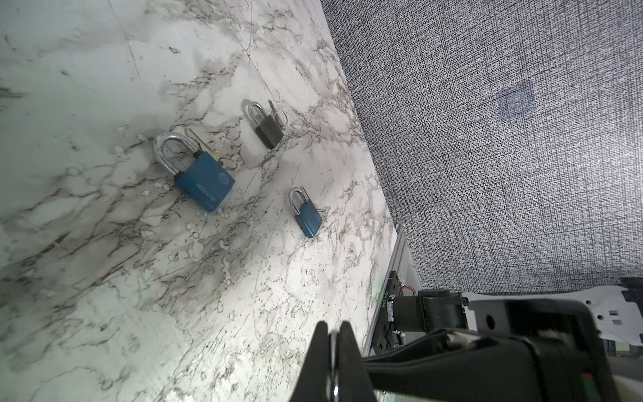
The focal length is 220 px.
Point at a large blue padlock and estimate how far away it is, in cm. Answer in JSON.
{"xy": [206, 182], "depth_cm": 18.5}
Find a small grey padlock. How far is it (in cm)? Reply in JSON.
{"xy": [269, 131], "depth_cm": 26.9}
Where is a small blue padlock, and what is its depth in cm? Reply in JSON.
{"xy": [306, 215], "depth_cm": 29.1}
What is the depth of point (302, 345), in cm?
25.3
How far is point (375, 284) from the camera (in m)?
0.458
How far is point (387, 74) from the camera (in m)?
0.592
